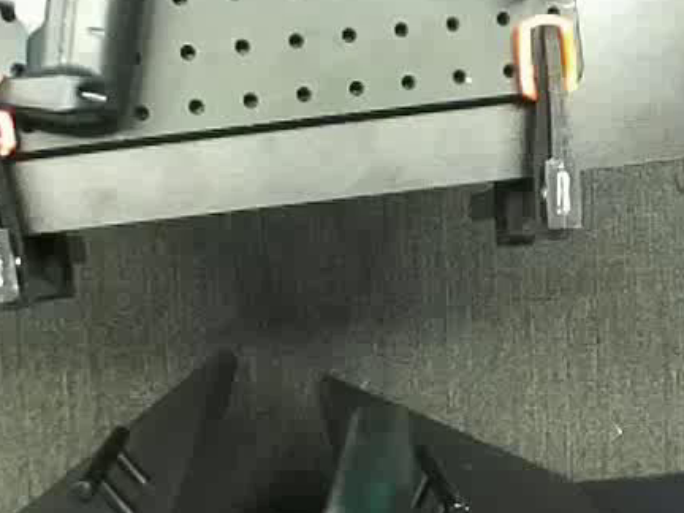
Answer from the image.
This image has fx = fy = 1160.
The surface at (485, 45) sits 586 millimeters from the camera.
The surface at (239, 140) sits 602 millimeters from the camera.
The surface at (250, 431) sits 1374 millimeters from the camera.
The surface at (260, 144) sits 603 millimeters from the camera.
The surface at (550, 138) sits 567 millimeters from the camera.
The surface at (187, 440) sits 815 millimeters from the camera.
